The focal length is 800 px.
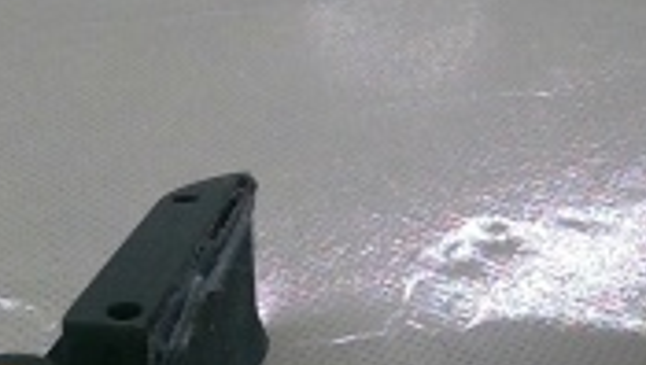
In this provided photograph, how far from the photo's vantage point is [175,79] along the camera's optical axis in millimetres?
209

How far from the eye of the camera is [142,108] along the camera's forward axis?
0.200m

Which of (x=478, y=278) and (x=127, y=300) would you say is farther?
(x=478, y=278)

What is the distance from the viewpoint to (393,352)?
0.129 meters

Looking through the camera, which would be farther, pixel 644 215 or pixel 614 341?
pixel 644 215

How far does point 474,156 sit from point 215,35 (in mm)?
84

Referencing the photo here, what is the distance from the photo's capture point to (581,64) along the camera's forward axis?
0.679 ft

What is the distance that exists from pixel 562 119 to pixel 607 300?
0.061 meters

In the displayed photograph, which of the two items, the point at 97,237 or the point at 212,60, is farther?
the point at 212,60

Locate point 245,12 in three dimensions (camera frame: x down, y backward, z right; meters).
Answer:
(-0.048, -0.233, -0.021)

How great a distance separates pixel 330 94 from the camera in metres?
0.201

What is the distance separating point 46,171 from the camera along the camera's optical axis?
0.184 metres

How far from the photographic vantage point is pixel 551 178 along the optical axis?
174 millimetres

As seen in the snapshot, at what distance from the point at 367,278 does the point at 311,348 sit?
0.93 inches

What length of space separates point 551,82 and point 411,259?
73 mm

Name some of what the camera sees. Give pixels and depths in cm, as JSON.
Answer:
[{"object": "sheet", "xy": [400, 35], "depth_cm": 22.1}]

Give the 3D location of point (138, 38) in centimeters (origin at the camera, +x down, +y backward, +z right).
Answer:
(-3.9, -22.4, -4.9)

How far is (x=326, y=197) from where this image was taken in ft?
0.566
